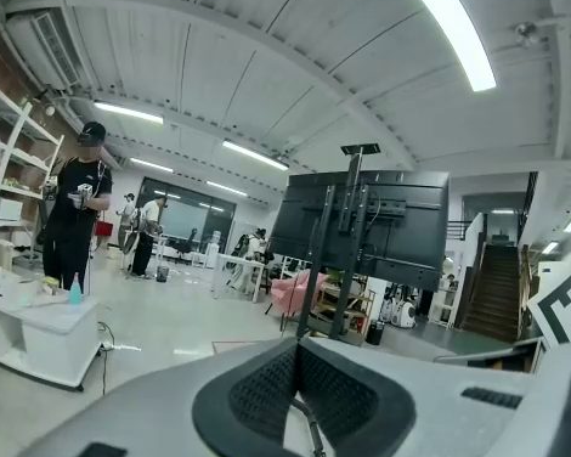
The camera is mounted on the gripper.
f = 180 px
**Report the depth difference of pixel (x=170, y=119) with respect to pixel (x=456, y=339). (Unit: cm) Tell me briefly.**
About 77 centimeters further away.

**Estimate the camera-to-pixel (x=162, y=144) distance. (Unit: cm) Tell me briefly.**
Maybe 386 centimeters.

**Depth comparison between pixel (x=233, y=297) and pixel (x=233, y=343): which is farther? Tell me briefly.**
The farther one is pixel (x=233, y=297).

